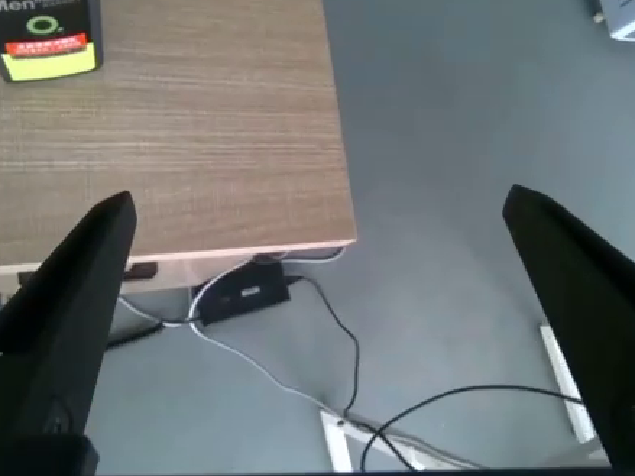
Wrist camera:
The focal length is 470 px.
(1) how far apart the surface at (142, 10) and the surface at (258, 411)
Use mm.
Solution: Just about 914 millimeters.
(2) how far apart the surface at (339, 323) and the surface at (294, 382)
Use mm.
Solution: Just about 178 millimeters.
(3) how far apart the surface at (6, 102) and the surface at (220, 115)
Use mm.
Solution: Just about 141 millimeters.
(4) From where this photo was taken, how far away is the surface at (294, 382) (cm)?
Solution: 110.3 centimeters, roughly.
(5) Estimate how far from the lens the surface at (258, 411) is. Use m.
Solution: 1.061 meters, roughly.
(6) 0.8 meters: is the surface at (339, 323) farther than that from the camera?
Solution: Yes
